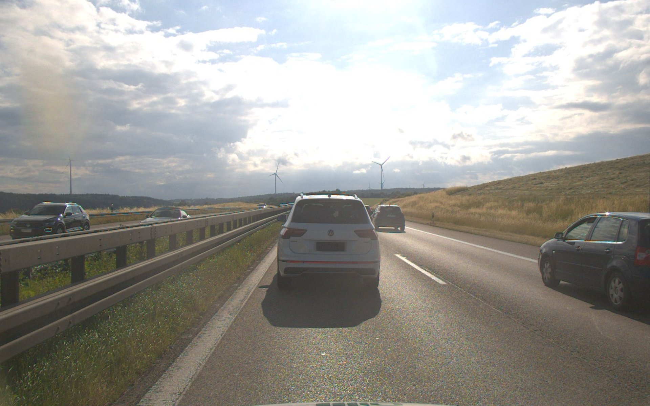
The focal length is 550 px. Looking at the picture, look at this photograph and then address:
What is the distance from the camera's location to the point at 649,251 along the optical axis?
762cm

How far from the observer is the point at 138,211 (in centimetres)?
5055

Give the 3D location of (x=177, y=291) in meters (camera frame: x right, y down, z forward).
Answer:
(-2.10, 1.19, 7.48)

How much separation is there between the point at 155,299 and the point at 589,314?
594 centimetres

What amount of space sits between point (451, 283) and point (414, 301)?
217 centimetres

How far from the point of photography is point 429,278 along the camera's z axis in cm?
1142

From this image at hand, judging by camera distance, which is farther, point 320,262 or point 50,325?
point 320,262

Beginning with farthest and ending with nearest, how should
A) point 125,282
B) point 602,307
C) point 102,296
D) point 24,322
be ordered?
point 602,307 → point 125,282 → point 102,296 → point 24,322

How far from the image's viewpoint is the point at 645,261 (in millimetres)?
7598

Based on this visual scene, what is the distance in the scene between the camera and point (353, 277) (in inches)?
348

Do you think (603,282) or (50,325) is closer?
(50,325)

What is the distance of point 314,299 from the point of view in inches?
342

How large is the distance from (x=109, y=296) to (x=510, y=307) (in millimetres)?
5719

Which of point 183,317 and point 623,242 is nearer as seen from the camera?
point 183,317

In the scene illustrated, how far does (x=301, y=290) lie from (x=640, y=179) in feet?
215

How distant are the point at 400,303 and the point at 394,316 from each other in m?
0.88

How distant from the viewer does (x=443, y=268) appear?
13126mm

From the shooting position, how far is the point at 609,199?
158 ft

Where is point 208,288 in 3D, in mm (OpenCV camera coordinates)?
(-1959, 1360, 8749)

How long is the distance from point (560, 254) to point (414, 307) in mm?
3668

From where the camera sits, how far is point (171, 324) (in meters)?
6.38

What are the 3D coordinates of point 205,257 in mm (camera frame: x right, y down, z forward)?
(-2380, 1057, 10445)

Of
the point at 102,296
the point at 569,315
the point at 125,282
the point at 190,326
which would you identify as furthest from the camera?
the point at 569,315
